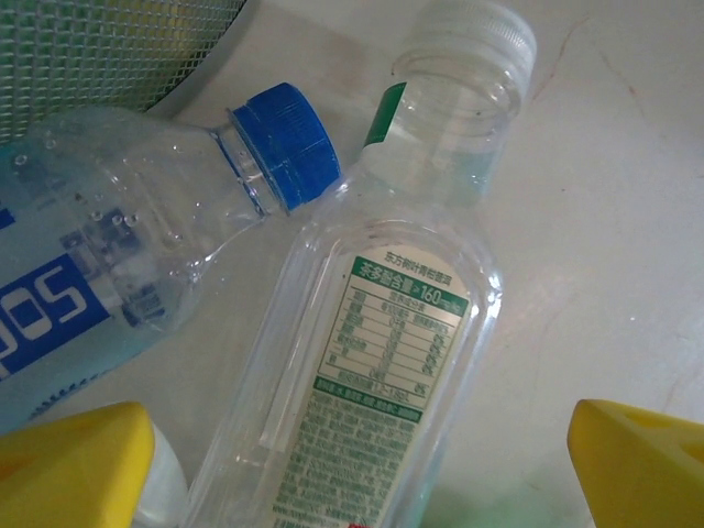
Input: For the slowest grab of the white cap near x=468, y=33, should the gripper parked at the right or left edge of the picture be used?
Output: left
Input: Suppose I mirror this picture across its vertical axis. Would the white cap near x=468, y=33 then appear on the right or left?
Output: left
